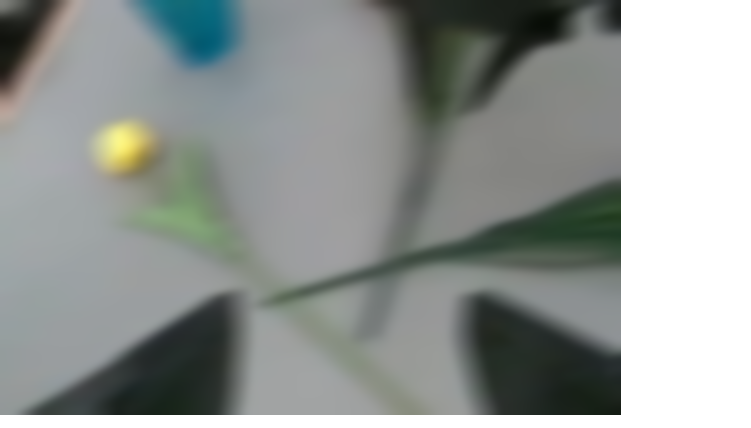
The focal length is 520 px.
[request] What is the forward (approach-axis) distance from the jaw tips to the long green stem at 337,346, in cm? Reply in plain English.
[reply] The remaining forward travel before the fingers are even with the long green stem at 337,346 is 15 cm.
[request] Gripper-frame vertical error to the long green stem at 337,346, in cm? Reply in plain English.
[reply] For the arm to point straight at the long green stem at 337,346, its up/down shift in the gripper's own frame is 10 cm down.
